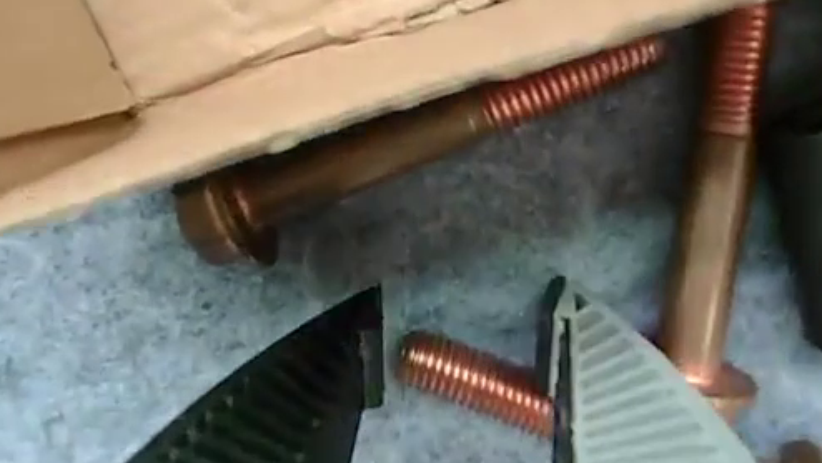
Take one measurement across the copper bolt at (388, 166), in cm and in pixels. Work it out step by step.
Real size ≈ 6.0 cm
Endpoints: (187, 237), (602, 91)
Size in the image = √((602 − 187)² + (237 − 91)²) = 440 px
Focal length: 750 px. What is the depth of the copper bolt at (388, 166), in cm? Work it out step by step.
Depth = focal length × real size ÷ size in the image = 750 × 6.0 ÷ 440 = 10.2 cm
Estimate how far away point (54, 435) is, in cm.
12.3
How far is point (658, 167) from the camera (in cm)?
10.7
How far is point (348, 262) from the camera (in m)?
0.11
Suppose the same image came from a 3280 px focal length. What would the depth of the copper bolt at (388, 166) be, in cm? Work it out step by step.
Depth = focal length × real size ÷ size in the image = 3280 × 6.0 ÷ 440 = 44.7 cm
